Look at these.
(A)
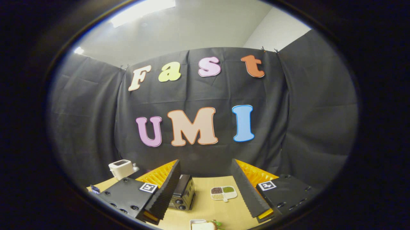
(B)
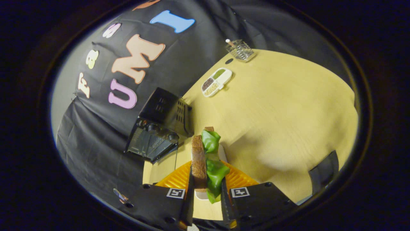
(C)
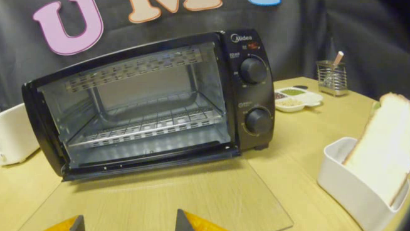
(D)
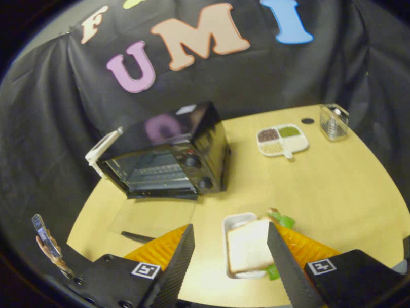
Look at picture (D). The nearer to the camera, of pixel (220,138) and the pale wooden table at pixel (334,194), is the pale wooden table at pixel (334,194).
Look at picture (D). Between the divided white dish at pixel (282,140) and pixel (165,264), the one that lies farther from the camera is the divided white dish at pixel (282,140).
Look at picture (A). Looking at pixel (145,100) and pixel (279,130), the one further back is pixel (145,100).
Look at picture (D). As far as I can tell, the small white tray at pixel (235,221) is 30.7 cm from the camera.
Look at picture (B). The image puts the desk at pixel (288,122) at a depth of 18.2 cm.
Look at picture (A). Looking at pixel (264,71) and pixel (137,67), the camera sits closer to pixel (264,71).
